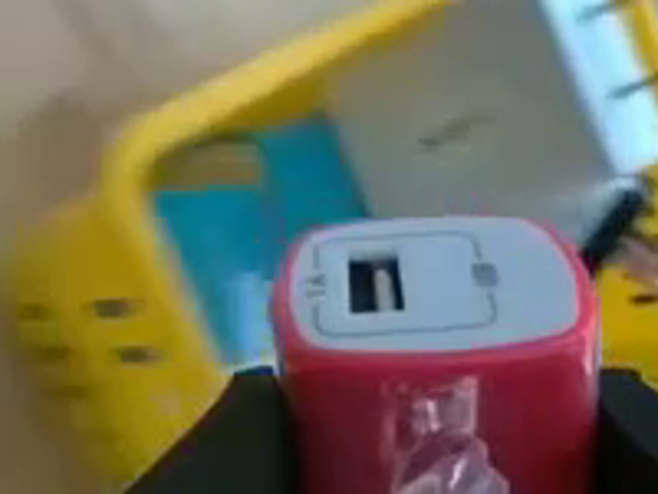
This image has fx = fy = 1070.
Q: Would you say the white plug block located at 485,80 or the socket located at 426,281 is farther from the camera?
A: The more distant is the white plug block.
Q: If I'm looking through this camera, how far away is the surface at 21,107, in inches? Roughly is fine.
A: Looks like 7 in.
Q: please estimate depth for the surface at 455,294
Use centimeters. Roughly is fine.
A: Roughly 10 cm.
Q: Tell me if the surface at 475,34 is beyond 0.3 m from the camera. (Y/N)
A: N
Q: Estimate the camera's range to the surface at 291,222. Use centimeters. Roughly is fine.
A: It's roughly 18 cm from the lens.
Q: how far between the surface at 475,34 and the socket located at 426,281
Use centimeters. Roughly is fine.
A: Close to 8 cm.
